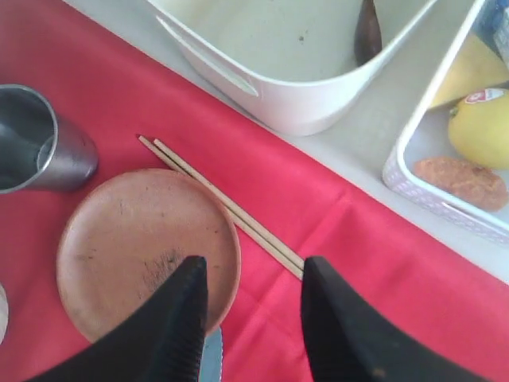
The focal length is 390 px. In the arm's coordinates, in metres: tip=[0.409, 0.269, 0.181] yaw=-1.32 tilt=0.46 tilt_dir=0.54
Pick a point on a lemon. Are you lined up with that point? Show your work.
Lemon: at (485, 122)
Where the gripper would land: (283, 239)
Gap right in the image ≈ 0.137 m
Gap up in the image ≈ 0.085 m
Image right, in the arm's axes = (cos(yaw), sin(yaw)) = (cos(-1.32), sin(-1.32)) = (0.248, -0.969)
Image up, in the arm's axes = (-sin(yaw), cos(yaw)) = (0.969, 0.248)
Move = gap right × image right + gap up × image up = 0.137 × (0.248, -0.969) + 0.085 × (0.969, 0.248) = (0.116, -0.112) m
New position = tip + move = (0.409, 0.269) + (0.116, -0.112) = (0.525, 0.157) m
Length of the move = √(0.116² + (-0.112)²) = 0.161 m
Lined up (within 0.02 m)? 0.161 ≥ 0.02, so no
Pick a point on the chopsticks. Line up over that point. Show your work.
Chopsticks: at (225, 200)
Where the gripper would land: (283, 239)
Gap right in the image ≈ -0.048 m
Gap up in the image ≈ 0.030 m
Image right, in the arm's axes = (cos(yaw), sin(yaw)) = (cos(-1.32), sin(-1.32)) = (0.248, -0.969)
Image up, in the arm's axes = (-sin(yaw), cos(yaw)) = (0.969, 0.248)
Move = gap right × image right + gap up × image up = -0.048 × (0.248, -0.969) + 0.030 × (0.969, 0.248) = (0.017, 0.054) m
New position = tip + move = (0.409, 0.269) + (0.017, 0.054) = (0.426, 0.323) m
Length of the move = √(0.017² + 0.054²) = 0.057 m
Lined up before moving (within 0.02 m)? 0.057 ≥ 0.02, so no
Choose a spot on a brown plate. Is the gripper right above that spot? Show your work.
Brown plate: at (147, 247)
Where the gripper would land: (283, 239)
Gap right in the image ≈ -0.111 m
Gap up in the image ≈ -0.010 m
Image right, in the arm's axes = (cos(yaw), sin(yaw)) = (cos(-1.32), sin(-1.32)) = (0.248, -0.969)
Image up, in the arm's axes = (-sin(yaw), cos(yaw)) = (0.969, 0.248)
Move = gap right × image right + gap up × image up = -0.111 × (0.248, -0.969) + (-0.010) × (0.969, 0.248) = (-0.037, 0.105) m
New position = tip + move = (0.409, 0.269) + (-0.037, 0.105) = (0.372, 0.374) m
Length of the move = √((-0.037)² + 0.105²) = 0.111 m
Lined up (within 0.02 m)? 0.111 ≥ 0.02, so no
